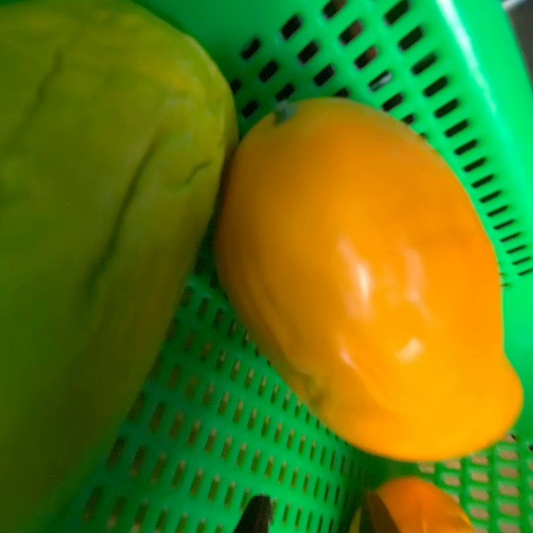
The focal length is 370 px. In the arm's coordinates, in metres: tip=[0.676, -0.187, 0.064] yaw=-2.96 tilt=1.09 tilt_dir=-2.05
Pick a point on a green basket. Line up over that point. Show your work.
Green basket: at (400, 39)
Spot straight below the gripper: (219, 494)
Offset right in the picture ~ -0.008 m, after correcting for the viewing angle (in raw pixels, the point is right of the landing spot)
Offset up in the picture ~ 0.110 m
Picture right, in the arm's axes = (cos(yaw), sin(yaw)) = (cos(-2.96), sin(-2.96)) = (-0.984, -0.181)
Picture up, in the arm's axes = (-sin(yaw), cos(yaw)) = (0.181, -0.984)
Move = offset right * picture right + offset up * picture up = -0.008 * (-0.984, -0.181) + 0.110 * (0.181, -0.984) = (0.028, -0.107) m
New position = tip + move = (0.676, -0.187) + (0.028, -0.107) = (0.704, -0.294) m
Distance to move = sqrt(0.028**2 + (-0.107)**2) = 0.111 m
Lined up before the move (within 0.02 m)? 0.111 >= 0.02, so no
